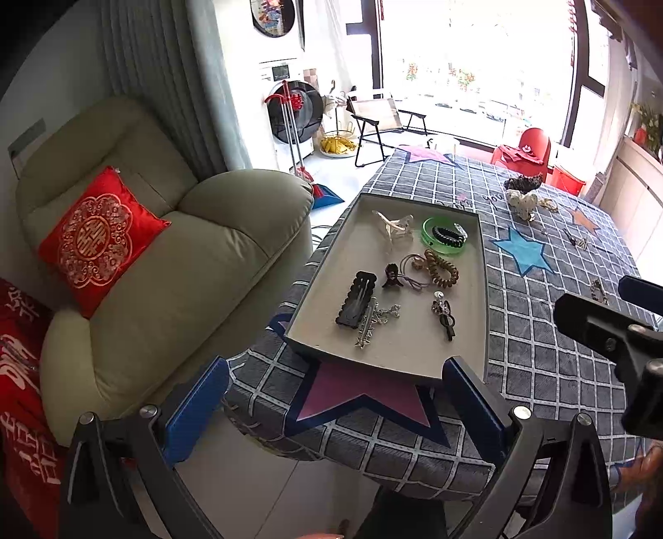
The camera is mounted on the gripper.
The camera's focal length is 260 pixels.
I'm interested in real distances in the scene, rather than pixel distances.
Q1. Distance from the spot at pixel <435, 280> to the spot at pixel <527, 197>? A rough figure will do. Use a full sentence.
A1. The actual distance between the spot at pixel <527, 197> and the spot at pixel <435, 280> is close to 0.32 meters.

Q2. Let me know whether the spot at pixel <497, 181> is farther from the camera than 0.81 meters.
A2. No

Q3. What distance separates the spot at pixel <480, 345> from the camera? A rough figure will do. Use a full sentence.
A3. Looking through the camera, the spot at pixel <480, 345> is about 0.25 meters away.

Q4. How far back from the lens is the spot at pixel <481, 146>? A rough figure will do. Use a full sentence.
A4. In this image, the depth of the spot at pixel <481, 146> is roughly 1.72 meters.

